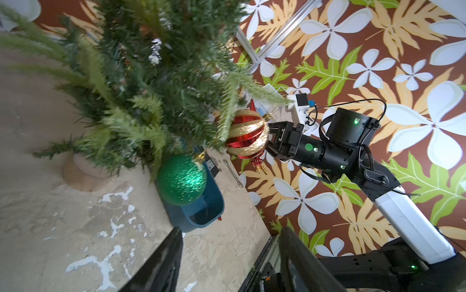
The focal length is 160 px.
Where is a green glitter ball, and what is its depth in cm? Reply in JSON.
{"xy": [182, 178], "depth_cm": 17.5}
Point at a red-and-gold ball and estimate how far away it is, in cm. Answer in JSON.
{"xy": [248, 135], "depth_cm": 23.7}
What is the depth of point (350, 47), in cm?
67.7
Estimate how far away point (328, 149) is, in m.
0.326
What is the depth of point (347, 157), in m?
0.318
